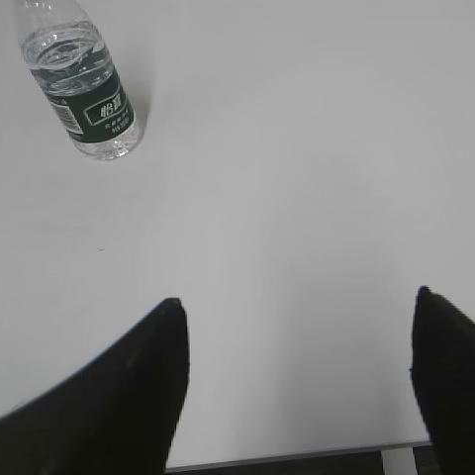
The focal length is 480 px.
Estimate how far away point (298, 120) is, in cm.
47.6
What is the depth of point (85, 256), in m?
0.389
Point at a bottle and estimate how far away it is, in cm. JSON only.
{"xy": [82, 89], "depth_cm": 38.1}
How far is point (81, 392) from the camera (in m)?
0.077
